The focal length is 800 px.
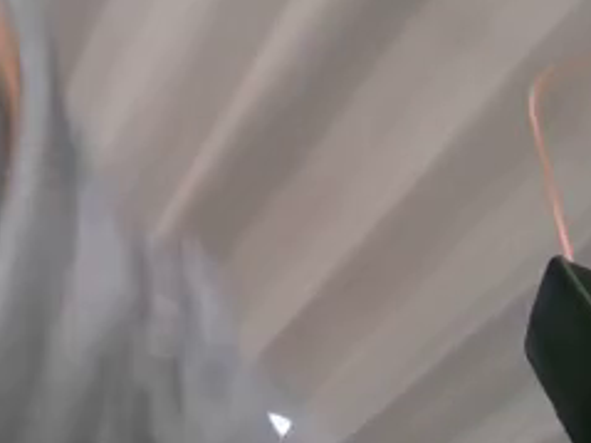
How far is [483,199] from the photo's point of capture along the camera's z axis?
1115 millimetres

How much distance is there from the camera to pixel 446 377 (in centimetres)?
125.4

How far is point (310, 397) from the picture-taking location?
4.562 ft

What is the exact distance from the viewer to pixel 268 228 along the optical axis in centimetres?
128.5

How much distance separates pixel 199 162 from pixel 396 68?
36.0cm

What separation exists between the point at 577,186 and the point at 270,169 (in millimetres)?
424

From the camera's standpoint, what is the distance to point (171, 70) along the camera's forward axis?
1.229 meters

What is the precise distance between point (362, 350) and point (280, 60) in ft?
1.568

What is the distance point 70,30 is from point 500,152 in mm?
688

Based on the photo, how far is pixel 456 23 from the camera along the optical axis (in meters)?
1.019

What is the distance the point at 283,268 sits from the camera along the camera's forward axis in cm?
130.5

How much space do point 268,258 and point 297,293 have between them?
74 millimetres

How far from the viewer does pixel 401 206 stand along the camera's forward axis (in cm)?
117.3

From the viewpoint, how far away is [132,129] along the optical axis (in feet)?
4.298

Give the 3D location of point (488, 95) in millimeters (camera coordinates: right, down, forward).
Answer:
(232, -152, 1048)

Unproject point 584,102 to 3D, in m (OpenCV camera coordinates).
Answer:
(0.329, -0.134, 1.000)

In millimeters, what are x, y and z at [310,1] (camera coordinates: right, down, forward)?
(15, -283, 1085)

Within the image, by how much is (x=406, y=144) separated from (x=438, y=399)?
414mm
